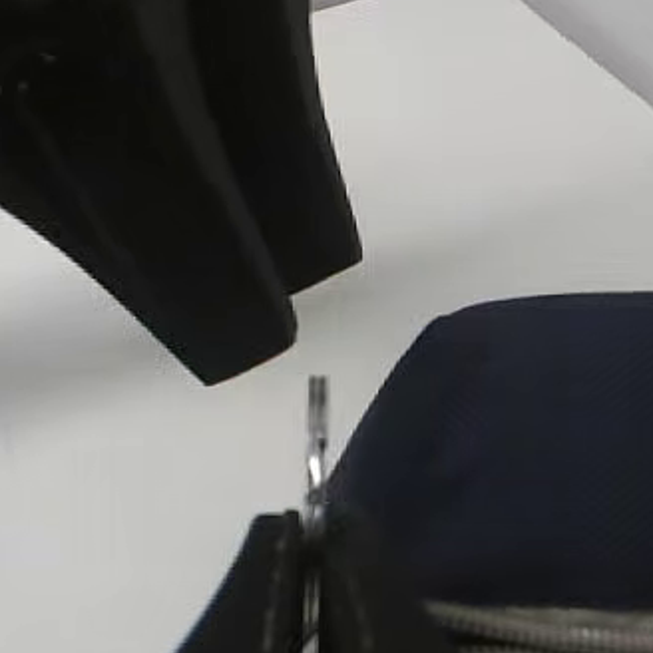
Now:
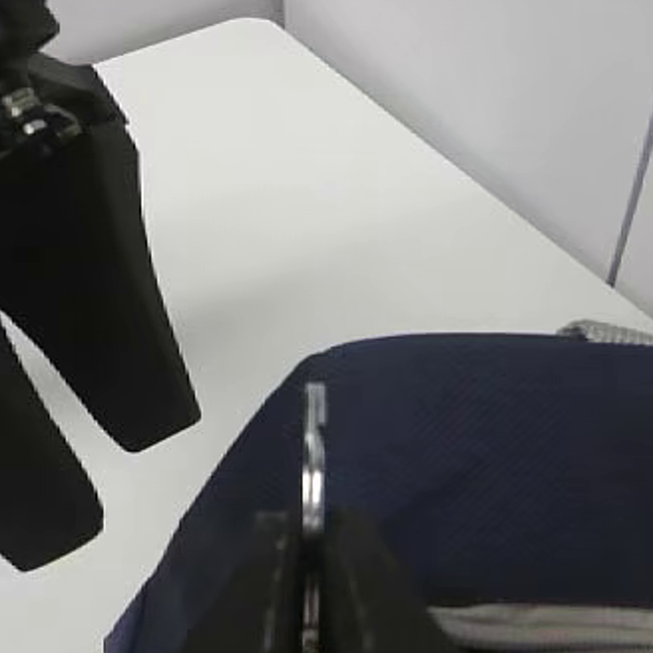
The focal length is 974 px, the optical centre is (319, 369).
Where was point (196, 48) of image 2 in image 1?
[409, 1]
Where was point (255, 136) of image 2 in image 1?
[465, 92]
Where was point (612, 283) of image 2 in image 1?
out of view
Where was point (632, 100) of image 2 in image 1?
out of view
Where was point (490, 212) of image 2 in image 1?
out of view
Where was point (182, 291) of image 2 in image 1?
[379, 245]
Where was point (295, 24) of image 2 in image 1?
out of view
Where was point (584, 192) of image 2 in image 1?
out of view
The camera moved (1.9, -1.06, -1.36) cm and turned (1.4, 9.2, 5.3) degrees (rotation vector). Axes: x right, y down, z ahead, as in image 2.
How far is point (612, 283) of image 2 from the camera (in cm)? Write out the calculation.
Match in image 1: out of view, so can't triangulate
Depth by eye: about 57.3 cm
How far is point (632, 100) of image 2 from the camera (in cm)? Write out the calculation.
Match in image 1: out of view, so can't triangulate
Depth by eye: about 50.2 cm
